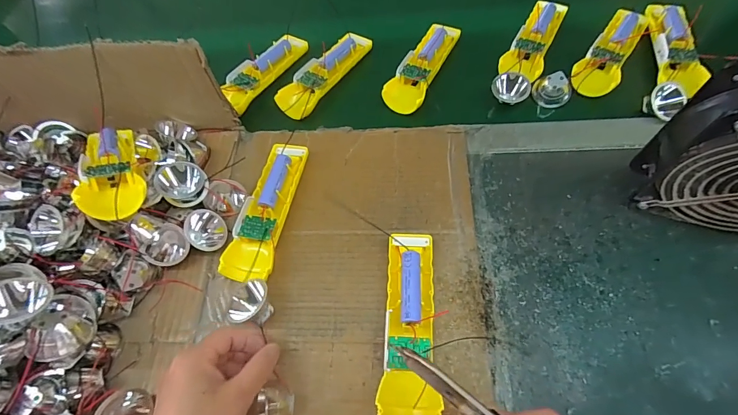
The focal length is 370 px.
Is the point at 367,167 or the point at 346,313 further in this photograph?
the point at 367,167

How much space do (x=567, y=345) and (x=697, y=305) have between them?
0.392ft

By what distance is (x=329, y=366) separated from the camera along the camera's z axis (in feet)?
1.07

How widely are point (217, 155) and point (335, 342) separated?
25.3 centimetres

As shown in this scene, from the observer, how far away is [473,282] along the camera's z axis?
1.141 ft

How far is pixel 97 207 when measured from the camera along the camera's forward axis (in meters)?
0.30

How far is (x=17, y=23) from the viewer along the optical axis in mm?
701

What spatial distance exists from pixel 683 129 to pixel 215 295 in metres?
0.44

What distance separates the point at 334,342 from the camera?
33.5 centimetres

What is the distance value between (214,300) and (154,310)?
0.06 metres

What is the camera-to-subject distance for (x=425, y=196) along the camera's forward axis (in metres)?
0.39

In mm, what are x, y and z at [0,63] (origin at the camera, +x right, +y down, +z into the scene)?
(-351, -138, 348)

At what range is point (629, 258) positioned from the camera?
1.130 ft

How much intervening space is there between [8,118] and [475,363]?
54.9cm

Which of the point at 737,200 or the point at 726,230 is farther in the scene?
the point at 726,230

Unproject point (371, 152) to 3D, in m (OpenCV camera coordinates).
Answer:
(0.003, -0.063, 0.416)

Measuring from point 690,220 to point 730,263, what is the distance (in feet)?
0.16

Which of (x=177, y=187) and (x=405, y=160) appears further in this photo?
(x=405, y=160)

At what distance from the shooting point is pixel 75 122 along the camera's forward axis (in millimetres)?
425

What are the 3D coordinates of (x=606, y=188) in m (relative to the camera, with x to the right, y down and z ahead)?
(0.245, -0.020, 0.376)

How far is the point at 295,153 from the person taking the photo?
40.3 centimetres
